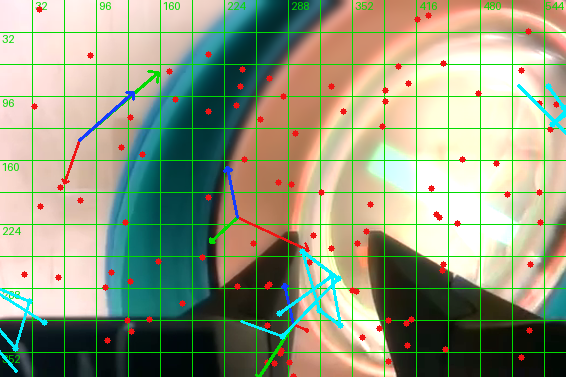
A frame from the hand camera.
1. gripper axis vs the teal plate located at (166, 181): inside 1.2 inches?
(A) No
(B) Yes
(A) No
